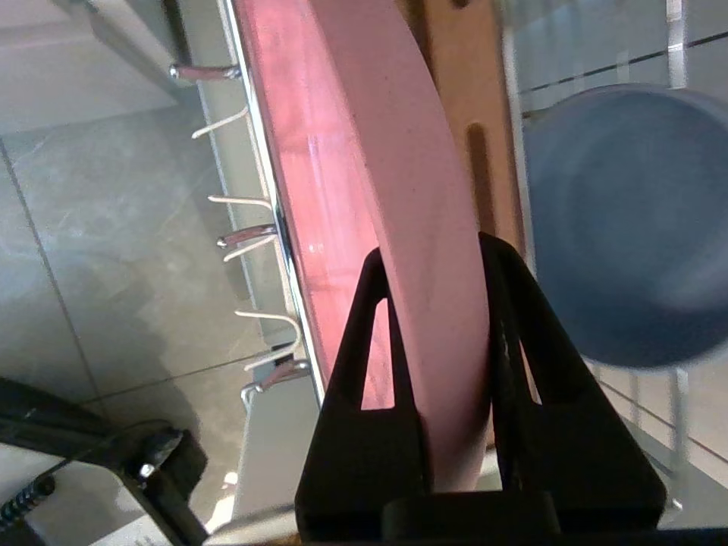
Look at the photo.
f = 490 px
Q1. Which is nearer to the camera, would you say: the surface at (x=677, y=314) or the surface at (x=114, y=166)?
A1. the surface at (x=677, y=314)

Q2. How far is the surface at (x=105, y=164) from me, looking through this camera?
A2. 708 millimetres

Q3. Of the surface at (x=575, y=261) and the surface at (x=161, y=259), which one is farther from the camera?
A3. the surface at (x=161, y=259)

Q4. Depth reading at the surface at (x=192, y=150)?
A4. 721 millimetres

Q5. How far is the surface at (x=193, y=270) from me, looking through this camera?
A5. 744 millimetres

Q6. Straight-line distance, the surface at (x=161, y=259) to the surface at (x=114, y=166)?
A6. 141 millimetres

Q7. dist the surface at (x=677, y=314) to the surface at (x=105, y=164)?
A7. 721 millimetres

